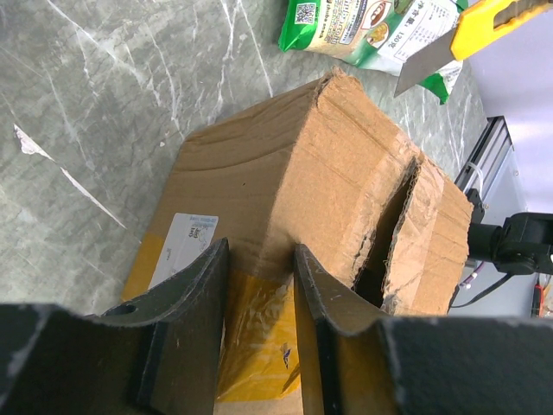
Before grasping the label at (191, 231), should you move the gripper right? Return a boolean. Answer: False
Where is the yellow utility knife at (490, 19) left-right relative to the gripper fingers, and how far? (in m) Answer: Maybe 0.098 m right.
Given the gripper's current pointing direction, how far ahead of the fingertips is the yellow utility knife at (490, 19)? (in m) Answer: Roughly 0.075 m.
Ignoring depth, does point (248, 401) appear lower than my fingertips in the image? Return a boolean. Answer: True.
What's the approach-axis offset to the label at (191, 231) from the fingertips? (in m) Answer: Still 0.031 m.
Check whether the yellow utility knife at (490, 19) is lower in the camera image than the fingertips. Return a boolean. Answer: False.
